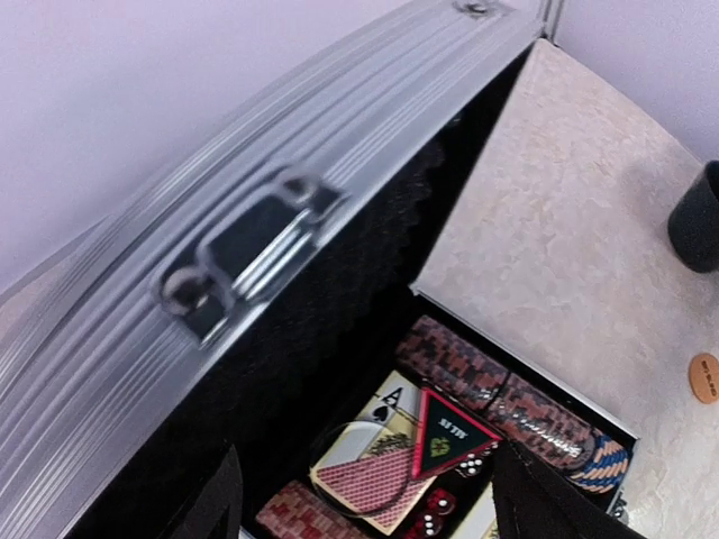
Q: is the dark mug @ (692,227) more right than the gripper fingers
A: yep
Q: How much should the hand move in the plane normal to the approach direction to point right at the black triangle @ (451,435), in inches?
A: It's 2.2 in to the right and 4.2 in down in the gripper's frame.
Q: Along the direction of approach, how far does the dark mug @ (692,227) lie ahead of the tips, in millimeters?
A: 213 mm from the fingertips.
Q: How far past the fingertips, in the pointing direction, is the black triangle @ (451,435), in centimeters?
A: Still 9.9 cm.
